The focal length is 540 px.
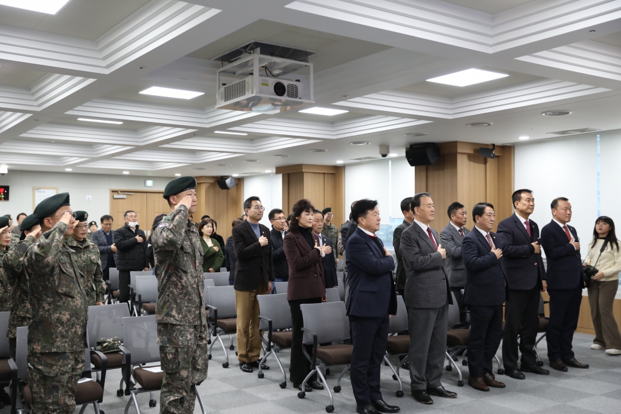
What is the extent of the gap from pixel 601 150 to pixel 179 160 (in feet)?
30.1

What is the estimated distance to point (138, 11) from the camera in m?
4.65

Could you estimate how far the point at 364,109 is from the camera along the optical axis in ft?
23.0

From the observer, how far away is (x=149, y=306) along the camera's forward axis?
266 inches

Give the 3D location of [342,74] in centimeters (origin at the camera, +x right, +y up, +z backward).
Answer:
(36, 150, -605)

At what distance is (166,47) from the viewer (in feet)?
15.1

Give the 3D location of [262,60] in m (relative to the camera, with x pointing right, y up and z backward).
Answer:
(-0.47, 1.45, -5.30)

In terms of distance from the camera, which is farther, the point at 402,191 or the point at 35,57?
the point at 402,191

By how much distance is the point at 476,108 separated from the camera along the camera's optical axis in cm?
724

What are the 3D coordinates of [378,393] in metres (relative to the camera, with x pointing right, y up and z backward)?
(0.57, -1.57, -4.50)

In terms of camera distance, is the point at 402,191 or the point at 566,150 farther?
the point at 402,191

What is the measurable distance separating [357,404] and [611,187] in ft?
20.7

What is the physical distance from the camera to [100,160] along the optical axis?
13320 millimetres

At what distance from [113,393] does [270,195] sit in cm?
1155

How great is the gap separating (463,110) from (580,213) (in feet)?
10.4

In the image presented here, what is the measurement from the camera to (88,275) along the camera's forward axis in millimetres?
5215

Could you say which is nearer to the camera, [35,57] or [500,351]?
[35,57]

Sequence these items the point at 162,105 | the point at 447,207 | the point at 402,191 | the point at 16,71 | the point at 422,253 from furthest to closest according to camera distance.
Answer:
the point at 402,191, the point at 447,207, the point at 162,105, the point at 16,71, the point at 422,253

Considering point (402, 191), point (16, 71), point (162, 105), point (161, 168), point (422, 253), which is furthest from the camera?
point (161, 168)

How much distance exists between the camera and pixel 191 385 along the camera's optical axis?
11.1ft

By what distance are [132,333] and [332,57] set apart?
342 cm

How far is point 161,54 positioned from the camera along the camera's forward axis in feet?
15.7

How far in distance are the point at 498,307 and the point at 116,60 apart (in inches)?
172
